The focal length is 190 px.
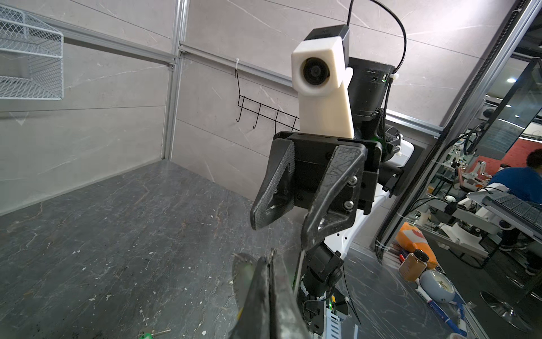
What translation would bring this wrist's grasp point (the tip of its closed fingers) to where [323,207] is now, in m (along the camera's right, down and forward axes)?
(0.035, -0.023, 0.027)

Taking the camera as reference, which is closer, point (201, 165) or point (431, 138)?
point (431, 138)

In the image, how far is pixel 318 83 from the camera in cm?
14.7

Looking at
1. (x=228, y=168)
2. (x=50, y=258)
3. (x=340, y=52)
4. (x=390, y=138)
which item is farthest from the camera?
(x=228, y=168)

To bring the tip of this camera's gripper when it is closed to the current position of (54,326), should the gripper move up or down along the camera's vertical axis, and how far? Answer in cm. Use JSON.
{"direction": "down", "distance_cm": 21.1}

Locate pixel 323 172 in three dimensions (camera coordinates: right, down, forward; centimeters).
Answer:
(4.9, 1.0, 17.7)

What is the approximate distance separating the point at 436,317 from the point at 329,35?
2.666 feet

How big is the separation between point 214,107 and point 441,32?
0.801m

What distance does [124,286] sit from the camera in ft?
1.319

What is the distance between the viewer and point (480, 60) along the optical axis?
21.32 inches

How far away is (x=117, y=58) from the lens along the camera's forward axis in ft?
1.958

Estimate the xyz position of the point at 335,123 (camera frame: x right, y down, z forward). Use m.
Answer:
(0.060, -0.033, 0.177)

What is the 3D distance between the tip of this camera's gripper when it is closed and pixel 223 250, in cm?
51.7

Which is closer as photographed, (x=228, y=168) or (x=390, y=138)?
(x=390, y=138)

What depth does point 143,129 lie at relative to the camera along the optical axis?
0.774m

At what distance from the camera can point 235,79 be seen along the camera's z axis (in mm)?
761

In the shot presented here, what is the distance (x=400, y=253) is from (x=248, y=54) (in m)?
0.948

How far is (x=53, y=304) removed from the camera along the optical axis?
34.3 centimetres

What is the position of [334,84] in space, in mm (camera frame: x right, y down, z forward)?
(48, -53, 141)

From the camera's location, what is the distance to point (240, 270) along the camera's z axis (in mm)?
100

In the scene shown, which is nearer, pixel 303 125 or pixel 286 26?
pixel 303 125

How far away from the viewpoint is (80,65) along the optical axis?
1.701 feet

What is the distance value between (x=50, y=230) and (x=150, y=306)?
12.48 inches

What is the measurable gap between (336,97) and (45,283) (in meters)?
0.597

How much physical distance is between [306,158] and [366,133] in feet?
0.289

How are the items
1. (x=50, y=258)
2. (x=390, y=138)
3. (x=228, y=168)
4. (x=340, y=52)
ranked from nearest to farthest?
(x=340, y=52) < (x=390, y=138) < (x=50, y=258) < (x=228, y=168)

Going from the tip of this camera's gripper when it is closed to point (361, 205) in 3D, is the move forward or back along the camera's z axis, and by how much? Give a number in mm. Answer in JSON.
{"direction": "forward", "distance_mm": 80}
